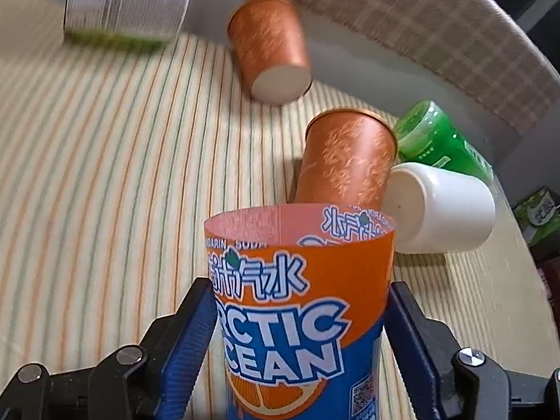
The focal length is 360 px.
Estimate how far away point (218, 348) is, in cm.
16.8
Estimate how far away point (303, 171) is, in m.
0.232
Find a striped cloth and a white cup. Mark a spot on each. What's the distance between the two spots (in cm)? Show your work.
Striped cloth: at (26, 188), depth ≈ 15.2 cm
White cup: at (441, 211), depth ≈ 23.7 cm
Offset across the image ≈ 25.1 cm
Depth offset = 23.7 - 15.2 = 8.5 cm
Distance = √(offset across the image² + depth offset²) = √(25.1² + 8.5²) = 26.5 cm
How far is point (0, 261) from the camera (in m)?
0.126
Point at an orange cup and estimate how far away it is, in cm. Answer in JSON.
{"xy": [266, 29], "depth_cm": 26.9}
